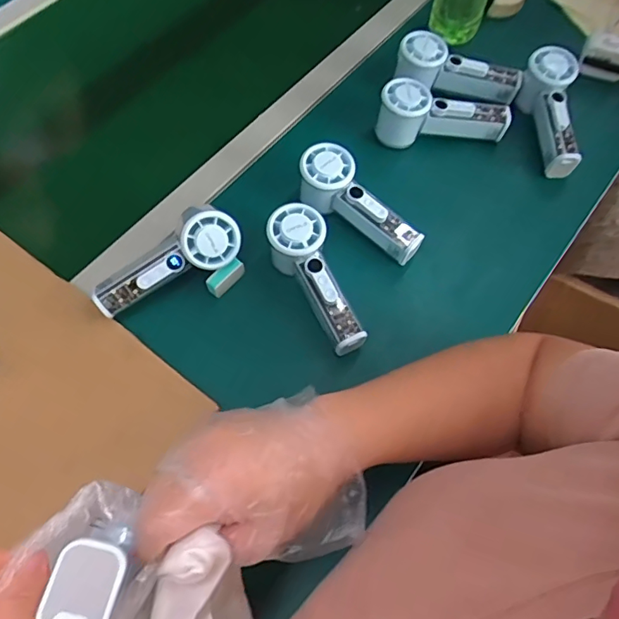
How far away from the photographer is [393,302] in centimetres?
54.8

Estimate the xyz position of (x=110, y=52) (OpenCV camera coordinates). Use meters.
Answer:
(-0.434, -0.561, 1.109)

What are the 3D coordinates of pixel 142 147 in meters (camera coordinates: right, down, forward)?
(-0.449, -0.434, 1.364)

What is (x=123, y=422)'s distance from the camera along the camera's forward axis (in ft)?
1.51

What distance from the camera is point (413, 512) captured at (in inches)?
11.94

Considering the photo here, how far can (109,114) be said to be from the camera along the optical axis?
4.159 ft

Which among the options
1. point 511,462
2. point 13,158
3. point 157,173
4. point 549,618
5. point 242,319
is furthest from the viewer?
point 157,173

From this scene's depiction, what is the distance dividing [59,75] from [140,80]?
0.555 ft

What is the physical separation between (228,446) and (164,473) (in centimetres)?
3.8

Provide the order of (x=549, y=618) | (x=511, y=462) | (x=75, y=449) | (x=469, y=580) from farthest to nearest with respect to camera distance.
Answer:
1. (x=75, y=449)
2. (x=511, y=462)
3. (x=469, y=580)
4. (x=549, y=618)

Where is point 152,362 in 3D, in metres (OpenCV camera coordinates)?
(-0.149, 0.050, 0.483)

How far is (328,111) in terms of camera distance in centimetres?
59.4

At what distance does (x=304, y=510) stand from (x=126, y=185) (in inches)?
52.78

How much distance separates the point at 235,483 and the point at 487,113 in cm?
51.5

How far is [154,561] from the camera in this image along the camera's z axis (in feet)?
0.86

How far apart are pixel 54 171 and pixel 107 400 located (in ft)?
3.53

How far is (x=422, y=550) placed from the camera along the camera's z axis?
0.918 ft

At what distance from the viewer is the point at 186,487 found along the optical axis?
0.26m

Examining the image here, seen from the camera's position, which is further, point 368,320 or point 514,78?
point 514,78

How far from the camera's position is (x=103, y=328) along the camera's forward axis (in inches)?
18.97

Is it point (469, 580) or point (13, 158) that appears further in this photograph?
point (13, 158)

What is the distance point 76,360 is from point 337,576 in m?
0.30
